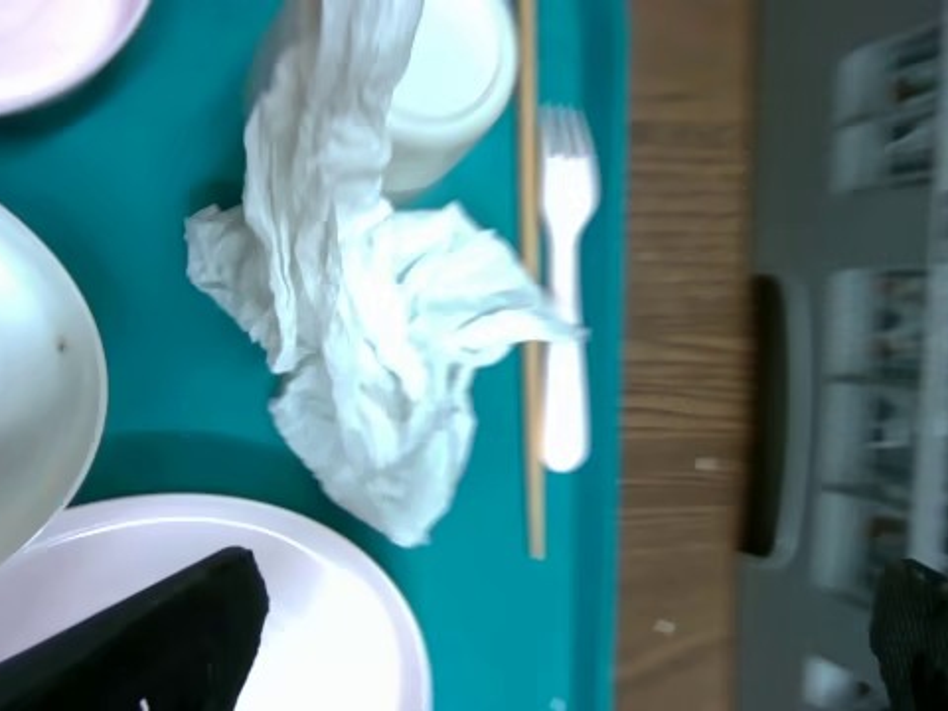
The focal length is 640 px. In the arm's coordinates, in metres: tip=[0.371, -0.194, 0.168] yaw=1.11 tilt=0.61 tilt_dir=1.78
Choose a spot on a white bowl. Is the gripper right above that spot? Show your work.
White bowl: at (22, 372)
Going straight down, the gripper lands at: (376, 430)
Error right in the image ≈ -0.098 m
Error up in the image ≈ 0.018 m
Image right, in the arm's axes = (cos(yaw), sin(yaw)) = (cos(1.11), sin(1.11)) = (0.445, 0.896)
Image up, in the arm's axes = (-sin(yaw), cos(yaw)) = (-0.896, 0.445)
Move = error right × image right + error up × image up = -0.098 × (0.445, 0.896) + 0.018 × (-0.896, 0.445) = (-0.060, -0.080) m
Goal = tip + move = (0.371, -0.194) + (-0.060, -0.080) = (0.311, -0.274) m
Length of the move = √((-0.060)² + (-0.080)²) = 0.100 m
Lined up (within 0.02 m)? 0.100 ≥ 0.02, so no
